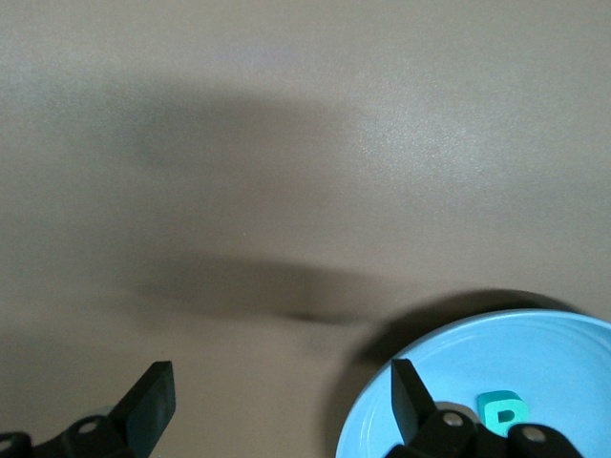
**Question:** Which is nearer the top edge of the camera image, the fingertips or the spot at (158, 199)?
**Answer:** the spot at (158, 199)

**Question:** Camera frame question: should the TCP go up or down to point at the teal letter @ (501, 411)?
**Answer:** down

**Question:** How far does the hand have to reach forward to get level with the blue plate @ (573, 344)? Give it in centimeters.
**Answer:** 4.0

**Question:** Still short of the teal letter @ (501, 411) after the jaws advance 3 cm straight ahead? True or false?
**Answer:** true

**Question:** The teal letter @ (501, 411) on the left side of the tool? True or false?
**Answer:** false

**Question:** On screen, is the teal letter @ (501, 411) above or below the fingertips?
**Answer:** below

